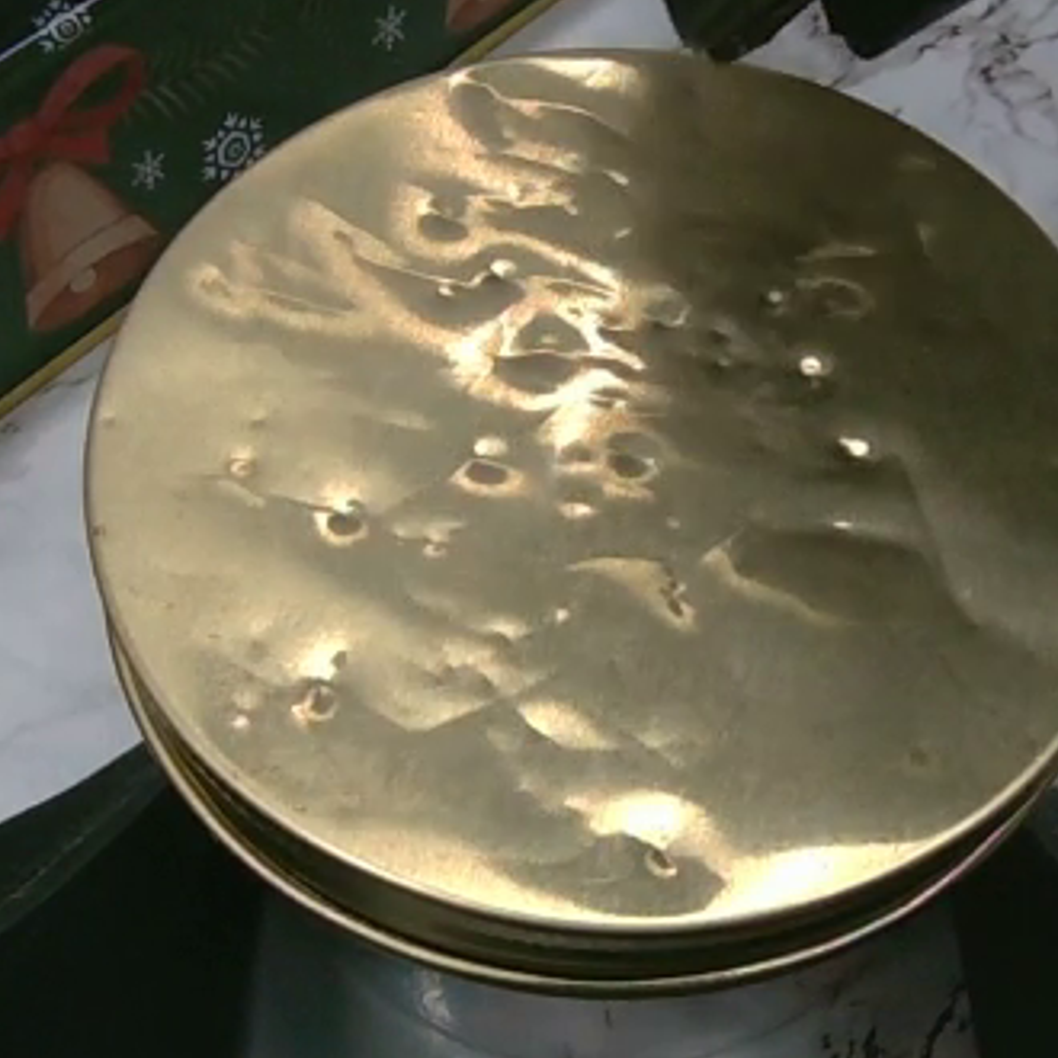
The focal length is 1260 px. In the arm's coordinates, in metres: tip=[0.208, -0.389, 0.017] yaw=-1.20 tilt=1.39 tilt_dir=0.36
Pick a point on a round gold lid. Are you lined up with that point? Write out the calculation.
Round gold lid: pixel (620, 495)
Spot straight below the gripper: (634, 773)
Gap right in the image ≈ -0.003 m
Gap up in the image ≈ -0.003 m
Image right, in the arm's axes = (cos(yaw), sin(yaw)) = (cos(-1.20), sin(-1.20)) = (0.362, -0.932)
Image up, in the arm's axes = (-sin(yaw), cos(yaw)) = (0.932, 0.362)
Move = gap right × image right + gap up × image up = -0.003 × (0.362, -0.932) + (-0.003) × (0.932, 0.362) = (-0.004, 0.002) m
Goal = tip + move = (0.208, -0.389) + (-0.004, 0.002) = (0.204, -0.387) m
Distance to move = √((-0.004)² + 0.002²) = 0.004 m
Lined up (within 0.02 m)? 0.004 < 0.02, so yes
